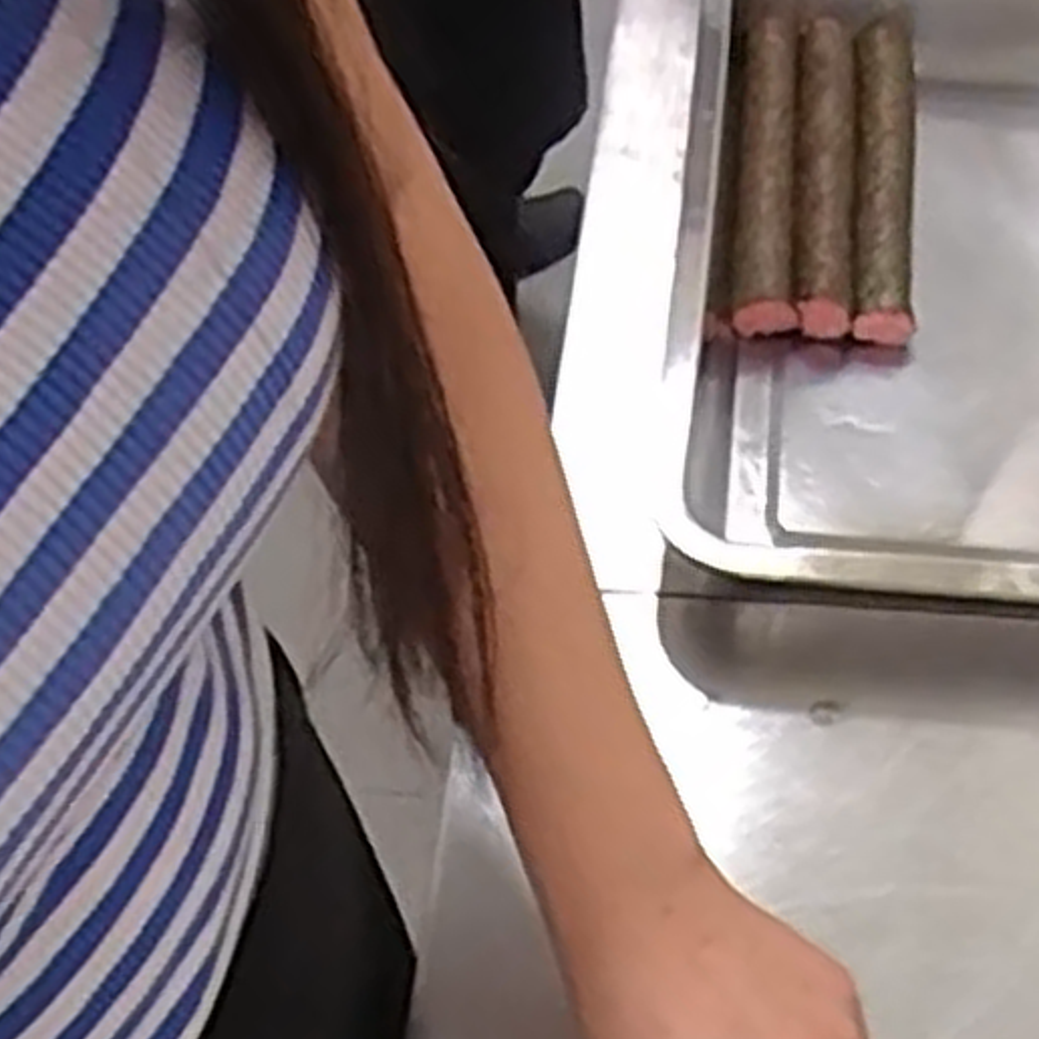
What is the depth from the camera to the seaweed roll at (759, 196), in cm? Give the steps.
Opposite edges: (761, 16), (763, 336)
Physical size across the line of sight ≈ 15.5 cm
Size in pixels = √((763 - 761)² + (336 - 16)²) = 320 px
Focal length ≈ 1430 px
Depth = focal length · physical size / size in pixels = 1430 · 15.5 / 320 = 69.3 cm
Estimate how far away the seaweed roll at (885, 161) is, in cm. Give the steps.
Opposite edges: (885, 14), (883, 348)
Physical size across the line of sight ≈ 16.4 cm
Size in pixels = √((885 - 883)² + (348 - 14)²) = 334 px
Depth = focal length · physical size / size in pixels = 1430 · 16.4 / 334 = 70.2 cm
